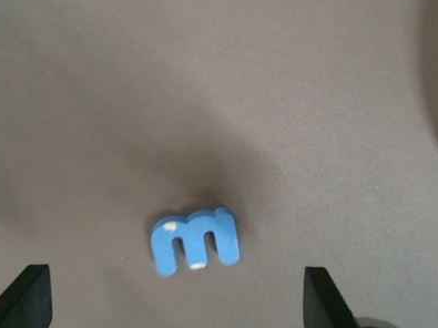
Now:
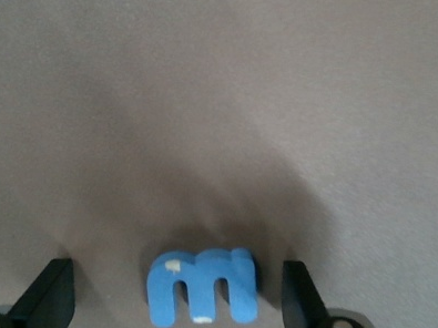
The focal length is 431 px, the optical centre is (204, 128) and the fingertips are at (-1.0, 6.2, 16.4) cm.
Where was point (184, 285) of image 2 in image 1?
[180, 241]
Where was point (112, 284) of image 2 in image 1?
[123, 247]
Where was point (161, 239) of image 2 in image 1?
[158, 207]
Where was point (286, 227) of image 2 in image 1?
[256, 187]
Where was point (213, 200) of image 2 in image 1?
[194, 172]
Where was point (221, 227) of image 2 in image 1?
[204, 192]
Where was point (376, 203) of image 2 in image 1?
[323, 160]
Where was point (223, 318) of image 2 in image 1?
[213, 263]
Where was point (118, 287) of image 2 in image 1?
[127, 249]
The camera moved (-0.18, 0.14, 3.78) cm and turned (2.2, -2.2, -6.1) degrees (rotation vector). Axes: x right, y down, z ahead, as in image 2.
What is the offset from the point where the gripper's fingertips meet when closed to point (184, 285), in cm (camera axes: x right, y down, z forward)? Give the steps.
In image 1: (180, 241)
Lens distortion: small
Without the rotation = (180, 241) rotated by (-2.2, 2.2, 6.1) degrees = (184, 256)
Shift in y = 256 − 285 = -29 px
Pixels from centre = 256 − 128 = 128 px
Depth = (focal length × move down − pixels from centre × move ahead) ÷ shift = (431 × 0.14 − 128 × 3.78) ÷ (-29) = (60.34 − 483.84) ÷ (-29) = -423.5 ÷ (-29) = 14.6 cm
Right of the camera = (x − centre x) × depth ÷ focal length = (184 − 204) × 14.6 ÷ 431 = -0.7 cm
Down from the camera = (y − centre y) × depth ÷ focal length = (285 − 128) × 14.6 ÷ 431 = 5.3 cm
Offset = (right, down, depth) − fingertips = (-0.7, 5.3, 14.6) − (-1.0, 6.2, 16.4) = (0.3, -0.9, -1.8) cm
Is that point where the fingertips would close? maybe
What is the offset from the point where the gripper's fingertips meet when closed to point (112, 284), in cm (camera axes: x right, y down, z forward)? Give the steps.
In image 1: (123, 247)
Lens distortion: small
Without the rotation = (123, 247) rotated by (-2.2, 2.2, 6.1) degrees = (126, 256)
Shift in y = 256 − 284 = -28 px
Pixels from centre = 256 − 128 = 128 px
Depth = (focal length × move down − pixels from centre × move ahead) ÷ shift = (431 × 0.14 − 128 × 3.78) ÷ (-28) = (60.34 − 483.84) ÷ (-28) = -423.5 ÷ (-28) = 15.1 cm
Right of the camera = (x − centre x) × depth ÷ focal length = (112 − 204) × 15.1 ÷ 431 = -3.2 cm
Down from the camera = (y − centre y) × depth ÷ focal length = (284 − 128) × 15.1 ÷ 431 = 5.5 cm
Offset = (right, down, depth) − fingertips = (-3.2, 5.5, 15.1) − (-1.0, 6.2, 16.4) = (-2.2, -0.7, -1.3) cm
Is that point where the fingertips would close? maybe
